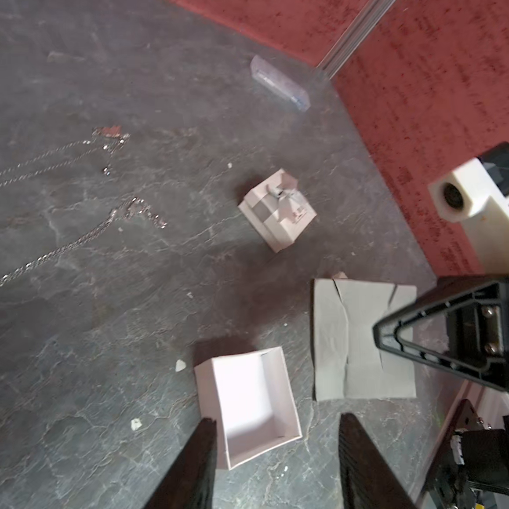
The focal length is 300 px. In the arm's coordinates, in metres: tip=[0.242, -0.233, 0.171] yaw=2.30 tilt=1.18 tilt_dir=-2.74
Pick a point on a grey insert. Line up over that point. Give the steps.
Grey insert: pixel (343, 338)
Spot straight below the gripper: (132, 454)
Gap right in the image ≈ 0.082 m
Gap up in the image ≈ 0.058 m
Image right, in the arm's axes = (cos(yaw), sin(yaw)) = (cos(2.30), sin(2.30)) = (-0.666, 0.746)
Image up, in the arm's axes = (-sin(yaw), cos(yaw)) = (-0.746, -0.666)
Move = gap right * image right + gap up * image up = 0.082 * (-0.666, 0.746) + 0.058 * (-0.746, -0.666) = (-0.098, 0.023) m
Goal = tip + move = (0.242, -0.233) + (-0.098, 0.023) = (0.144, -0.210) m
Distance to move = sqrt((-0.098)^2 + 0.023^2) = 0.101 m
Lined up before the move (within 0.02 m)? 0.101 >= 0.02, so no
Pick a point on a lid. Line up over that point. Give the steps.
Lid: pixel (277, 214)
Spot straight below the gripper: (132, 454)
Gap right in the image ≈ 0.092 m
Gap up in the image ≈ 0.223 m
Image right, in the arm's axes = (cos(yaw), sin(yaw)) = (cos(2.30), sin(2.30)) = (-0.666, 0.746)
Image up, in the arm's axes = (-sin(yaw), cos(yaw)) = (-0.746, -0.666)
Move = gap right * image right + gap up * image up = 0.092 * (-0.666, 0.746) + 0.223 * (-0.746, -0.666) = (-0.228, -0.080) m
Goal = tip + move = (0.242, -0.233) + (-0.228, -0.080) = (0.014, -0.313) m
Distance to move = sqrt((-0.228)^2 + (-0.080)^2) = 0.242 m
Lined up before the move (within 0.02 m)? 0.242 >= 0.02, so no
